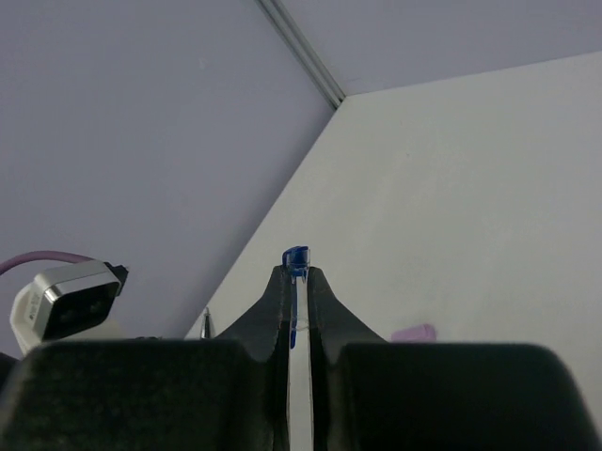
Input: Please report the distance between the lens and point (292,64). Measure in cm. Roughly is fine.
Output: 79 centimetres
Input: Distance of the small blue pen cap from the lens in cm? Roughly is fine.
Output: 15 centimetres
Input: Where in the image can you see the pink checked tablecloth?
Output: This image doesn't seem to have a pink checked tablecloth in it.
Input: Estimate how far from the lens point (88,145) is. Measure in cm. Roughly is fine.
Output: 58 centimetres
